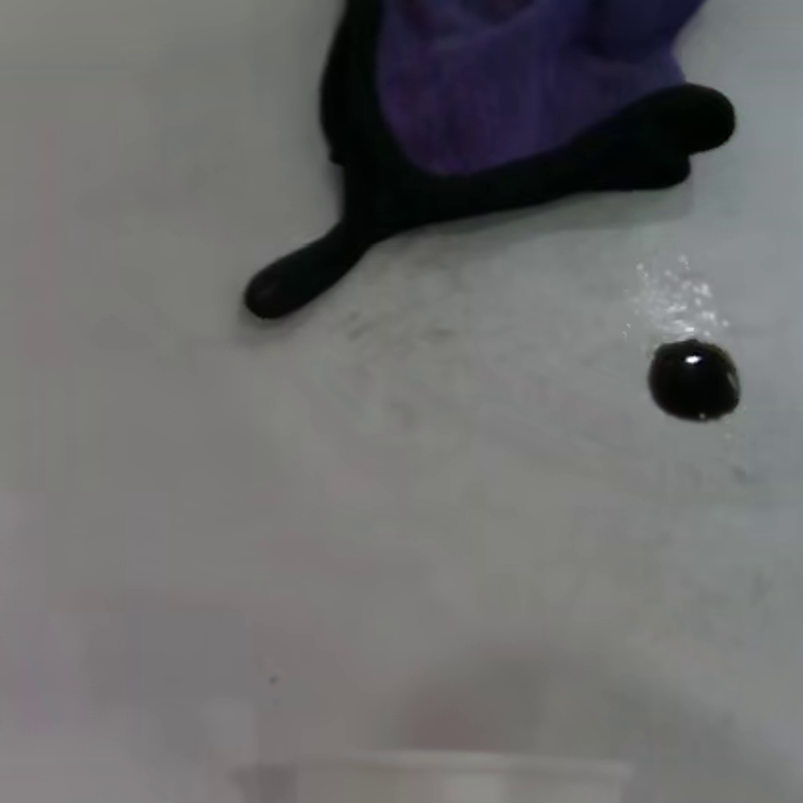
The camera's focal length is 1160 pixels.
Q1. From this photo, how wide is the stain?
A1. About 0.024 metres, judging by the image.

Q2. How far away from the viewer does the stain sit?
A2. It's roughly 0.330 metres from the lens.

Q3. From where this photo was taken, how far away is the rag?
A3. 0.357 metres from the camera.

